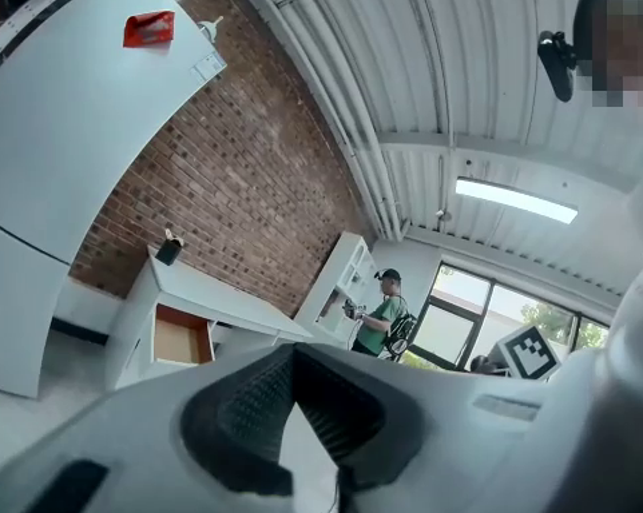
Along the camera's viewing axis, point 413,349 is 3.2 m out.
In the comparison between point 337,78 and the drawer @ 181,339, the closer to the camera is the drawer @ 181,339.
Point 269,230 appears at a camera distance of 1.7 m.
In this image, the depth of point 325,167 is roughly 2.0 m.
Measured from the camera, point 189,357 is 0.7 m away.
